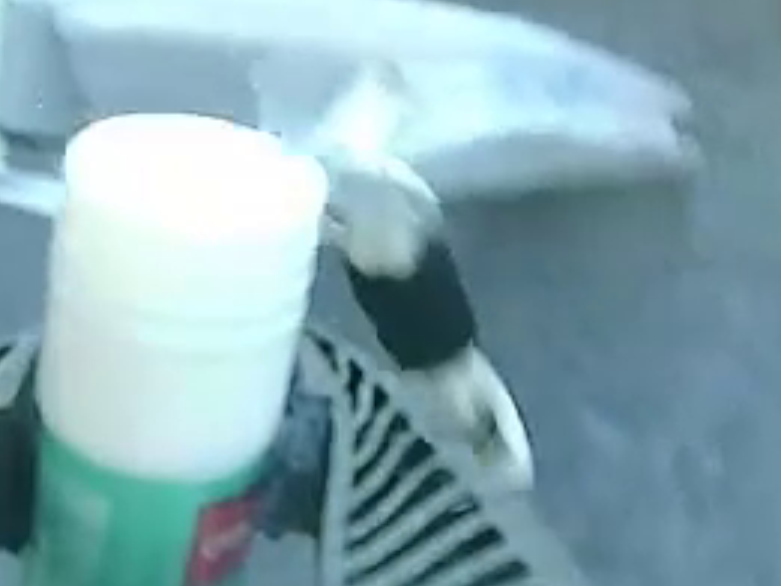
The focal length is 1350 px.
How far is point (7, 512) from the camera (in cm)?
11.5
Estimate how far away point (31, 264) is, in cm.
48.7
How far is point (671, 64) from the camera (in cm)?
41.0
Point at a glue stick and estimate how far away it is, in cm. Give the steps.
Location: (142, 467)
Edge pixels: (37, 461), (256, 492)
Size in pixels = √((256 − 37)² + (492 − 461)²) = 221 px
Physical size ≈ 1.9 cm
Depth = focal length × physical size / size in pixels = 1350 × 1.9 / 221 = 11.6 cm
